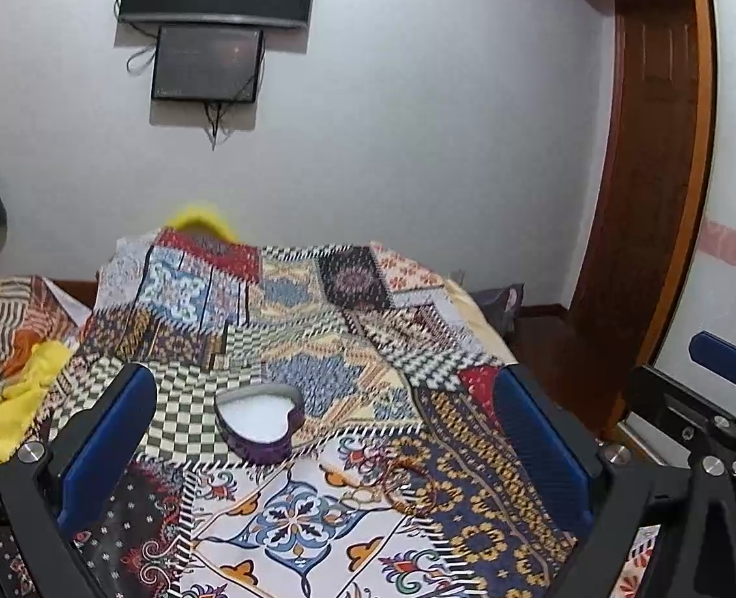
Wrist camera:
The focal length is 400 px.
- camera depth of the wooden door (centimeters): 167
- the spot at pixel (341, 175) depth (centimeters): 159
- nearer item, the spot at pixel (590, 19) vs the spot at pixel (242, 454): spot at pixel (242, 454)
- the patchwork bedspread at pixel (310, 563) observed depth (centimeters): 24
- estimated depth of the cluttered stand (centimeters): Not in view.
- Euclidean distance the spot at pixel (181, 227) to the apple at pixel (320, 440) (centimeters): Apple not found.
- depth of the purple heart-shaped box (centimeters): 40
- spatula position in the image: Can't see any spatula.
